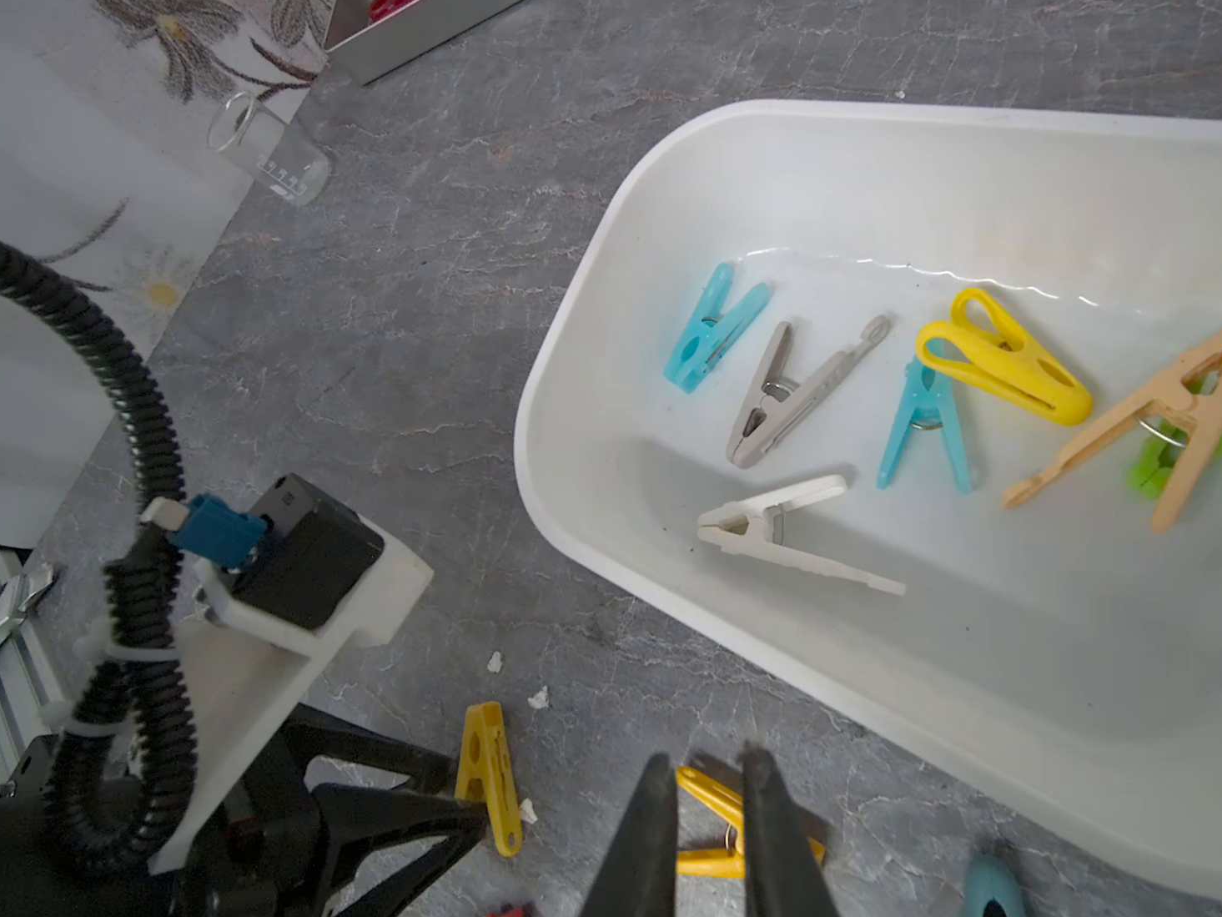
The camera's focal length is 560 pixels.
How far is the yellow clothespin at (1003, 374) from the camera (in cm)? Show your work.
Real span ≈ 4.6 cm
Edges: (947, 320), (1050, 420)
Span in pixels = √((1050 - 947)² + (420 - 320)²) = 144 px
Depth = focal length × real span / span in pixels = 560 × 4.6 / 144 = 17.9 cm
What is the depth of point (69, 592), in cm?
42.3
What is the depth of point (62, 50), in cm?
41.3
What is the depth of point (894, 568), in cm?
19.9
